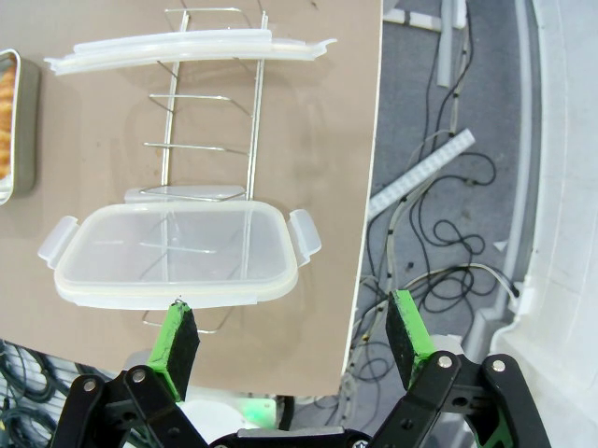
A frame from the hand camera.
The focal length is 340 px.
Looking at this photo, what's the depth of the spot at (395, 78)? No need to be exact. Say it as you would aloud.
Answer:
One thousand one hundred fifty-nine millimetres
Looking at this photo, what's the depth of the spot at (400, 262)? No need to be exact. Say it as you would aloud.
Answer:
One thousand three hundred twenty millimetres
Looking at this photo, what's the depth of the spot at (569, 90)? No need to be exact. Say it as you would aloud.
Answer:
Nine hundred thirty-one millimetres
